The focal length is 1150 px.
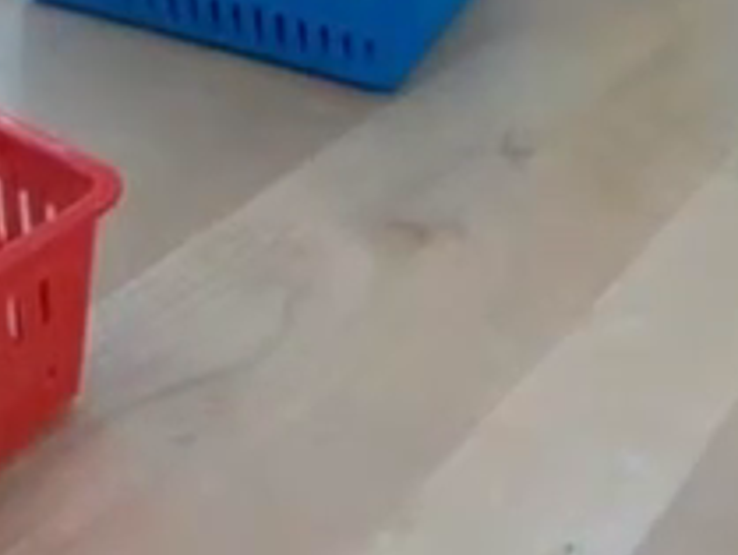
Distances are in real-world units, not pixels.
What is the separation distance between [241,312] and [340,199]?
53mm

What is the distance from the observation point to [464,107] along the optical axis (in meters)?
0.36

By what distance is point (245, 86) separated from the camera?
367 millimetres

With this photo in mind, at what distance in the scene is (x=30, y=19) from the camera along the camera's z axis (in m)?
0.39

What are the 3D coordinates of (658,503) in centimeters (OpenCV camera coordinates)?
(6.3, 4.9, 24.2)

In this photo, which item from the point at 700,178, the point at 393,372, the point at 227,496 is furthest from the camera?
the point at 700,178

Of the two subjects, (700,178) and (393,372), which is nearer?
(393,372)

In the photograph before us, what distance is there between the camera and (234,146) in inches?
13.49

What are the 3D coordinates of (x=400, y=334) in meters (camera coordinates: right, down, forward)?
(0.008, 0.014, 0.283)

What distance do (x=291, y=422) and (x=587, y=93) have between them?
0.557ft

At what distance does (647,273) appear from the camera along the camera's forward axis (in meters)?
0.30

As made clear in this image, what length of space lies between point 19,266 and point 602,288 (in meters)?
0.14

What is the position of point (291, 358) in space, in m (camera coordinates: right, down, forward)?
(-0.017, 0.019, 0.276)

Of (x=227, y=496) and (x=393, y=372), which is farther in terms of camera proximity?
(x=393, y=372)

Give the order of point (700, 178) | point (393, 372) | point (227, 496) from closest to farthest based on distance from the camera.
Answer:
point (227, 496), point (393, 372), point (700, 178)

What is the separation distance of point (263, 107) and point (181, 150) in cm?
3.1

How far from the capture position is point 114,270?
299 millimetres

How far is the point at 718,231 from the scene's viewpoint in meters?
0.32

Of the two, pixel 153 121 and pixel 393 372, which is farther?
pixel 153 121

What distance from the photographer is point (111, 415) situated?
26.1 centimetres

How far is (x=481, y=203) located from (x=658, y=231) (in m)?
0.05

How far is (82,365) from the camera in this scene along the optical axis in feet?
0.84

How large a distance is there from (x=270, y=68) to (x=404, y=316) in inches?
4.73
